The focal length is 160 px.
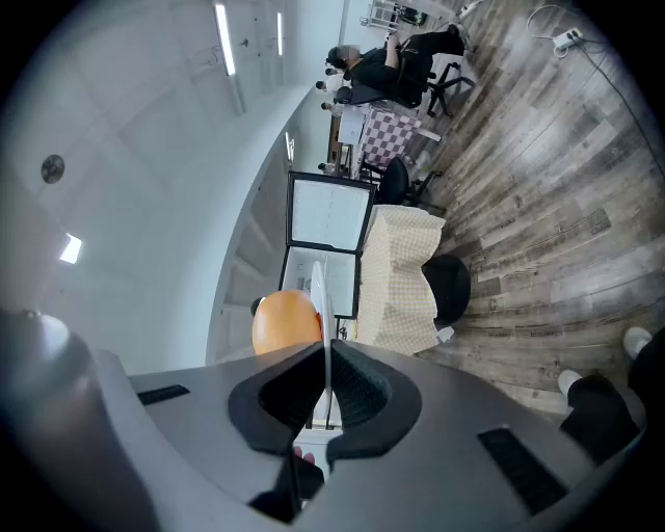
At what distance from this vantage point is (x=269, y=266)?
4794 mm

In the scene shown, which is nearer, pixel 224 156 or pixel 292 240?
pixel 292 240

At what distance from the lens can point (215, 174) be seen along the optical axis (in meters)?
2.127

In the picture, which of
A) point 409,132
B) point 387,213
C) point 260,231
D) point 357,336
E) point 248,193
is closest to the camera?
point 387,213

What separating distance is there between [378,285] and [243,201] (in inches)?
87.24

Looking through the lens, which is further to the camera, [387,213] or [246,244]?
[246,244]

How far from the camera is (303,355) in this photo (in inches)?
3.26

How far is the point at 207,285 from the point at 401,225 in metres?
2.078

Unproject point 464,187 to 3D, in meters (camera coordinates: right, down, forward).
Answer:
(1.053, -0.604, 0.957)

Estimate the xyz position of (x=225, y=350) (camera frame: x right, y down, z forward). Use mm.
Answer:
(-2422, 1991, 2910)

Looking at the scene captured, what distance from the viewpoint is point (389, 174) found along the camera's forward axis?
144.7 cm

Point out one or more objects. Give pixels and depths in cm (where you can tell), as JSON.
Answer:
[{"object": "plate", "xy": [315, 287]}, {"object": "bun", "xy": [285, 322], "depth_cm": 12.5}]

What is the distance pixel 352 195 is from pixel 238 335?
4271 millimetres

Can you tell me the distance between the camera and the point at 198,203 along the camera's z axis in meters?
1.922

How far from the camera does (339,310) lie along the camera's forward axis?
0.924 meters

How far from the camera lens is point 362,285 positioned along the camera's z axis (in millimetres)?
922

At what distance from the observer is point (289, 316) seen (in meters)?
0.127

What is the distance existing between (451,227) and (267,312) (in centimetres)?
148.0
